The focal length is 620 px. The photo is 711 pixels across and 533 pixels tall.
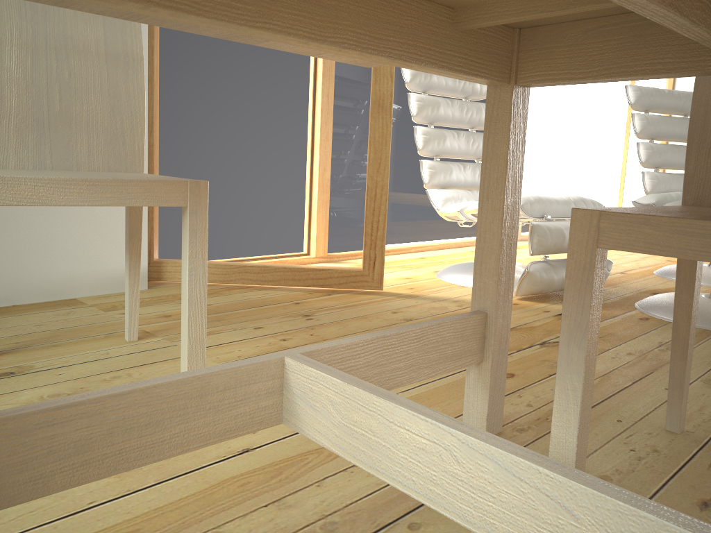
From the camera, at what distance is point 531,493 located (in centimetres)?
54

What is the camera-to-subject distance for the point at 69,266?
202 centimetres

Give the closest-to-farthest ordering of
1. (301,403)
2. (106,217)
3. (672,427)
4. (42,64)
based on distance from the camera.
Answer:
1. (301,403)
2. (672,427)
3. (42,64)
4. (106,217)

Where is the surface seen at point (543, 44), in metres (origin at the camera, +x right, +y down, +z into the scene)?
(0.30, -0.33, 0.99)

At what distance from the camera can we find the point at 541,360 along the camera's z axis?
1602 millimetres

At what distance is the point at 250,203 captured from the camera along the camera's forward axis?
2.29 metres

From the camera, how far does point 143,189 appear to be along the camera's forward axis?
1.13 m

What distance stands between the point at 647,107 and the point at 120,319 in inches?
112

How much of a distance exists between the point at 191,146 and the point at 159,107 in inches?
7.0

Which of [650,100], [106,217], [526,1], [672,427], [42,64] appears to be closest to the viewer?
[526,1]

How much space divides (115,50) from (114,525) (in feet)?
3.52

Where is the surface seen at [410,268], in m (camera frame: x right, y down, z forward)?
(0.27, 0.10, 2.97)

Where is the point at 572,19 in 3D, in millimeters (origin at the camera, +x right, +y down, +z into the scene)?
(335, -352, 950)

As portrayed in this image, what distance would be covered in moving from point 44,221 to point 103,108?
696mm

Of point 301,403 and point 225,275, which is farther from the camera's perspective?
point 225,275

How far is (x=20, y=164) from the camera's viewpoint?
1364 millimetres

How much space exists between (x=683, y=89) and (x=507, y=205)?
6.08m

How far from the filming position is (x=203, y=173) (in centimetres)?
228

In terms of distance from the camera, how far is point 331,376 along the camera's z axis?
2.39 ft

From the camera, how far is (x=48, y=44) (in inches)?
53.8

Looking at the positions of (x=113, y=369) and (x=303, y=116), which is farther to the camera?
(x=303, y=116)

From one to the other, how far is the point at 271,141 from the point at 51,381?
1.22m

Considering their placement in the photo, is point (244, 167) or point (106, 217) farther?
point (244, 167)
